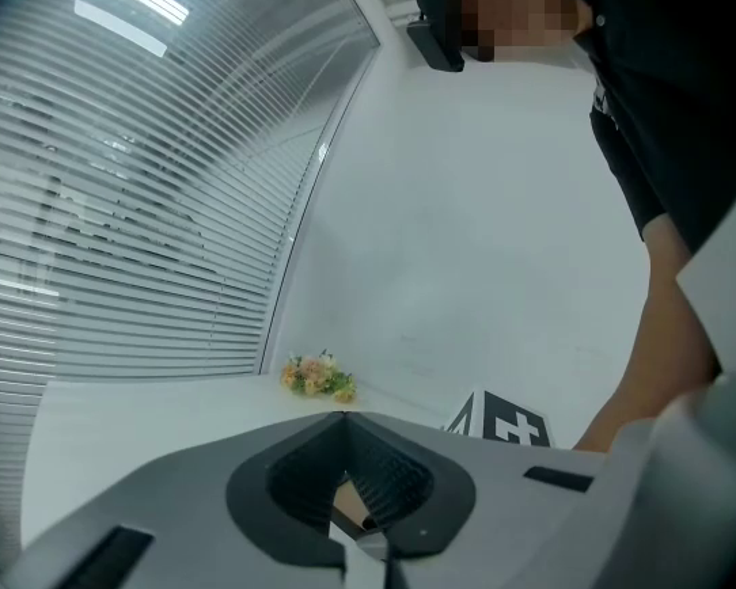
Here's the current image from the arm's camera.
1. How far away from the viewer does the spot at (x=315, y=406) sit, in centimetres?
44.0 cm.
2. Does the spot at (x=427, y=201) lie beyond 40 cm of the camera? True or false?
True.
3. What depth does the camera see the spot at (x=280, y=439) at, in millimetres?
65 mm.
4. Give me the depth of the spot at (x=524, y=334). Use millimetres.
536 mm.
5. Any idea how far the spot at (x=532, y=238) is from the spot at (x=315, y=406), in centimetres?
81.0 cm.
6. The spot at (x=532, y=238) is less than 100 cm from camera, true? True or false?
True.
